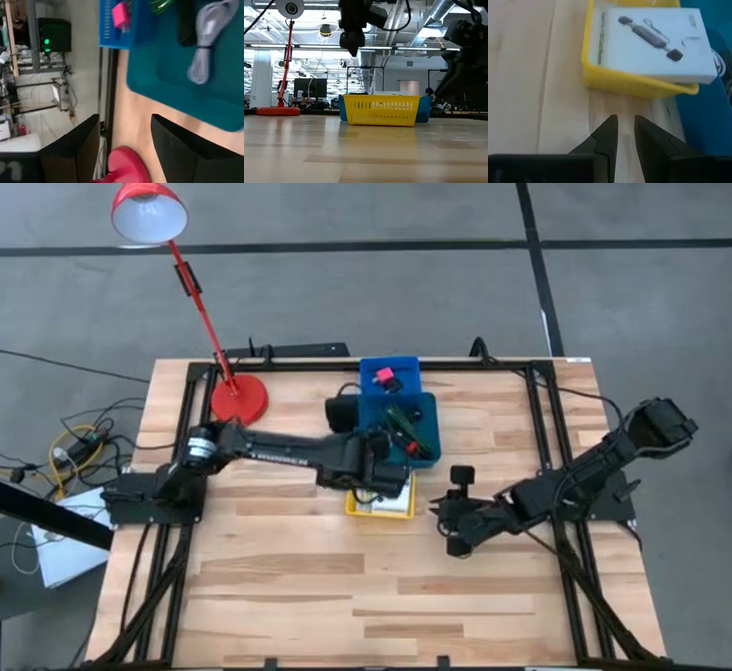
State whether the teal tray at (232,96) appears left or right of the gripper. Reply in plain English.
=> Right, as far as I can tell.
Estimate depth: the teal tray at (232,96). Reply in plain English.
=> It's about 8.6 inches away.
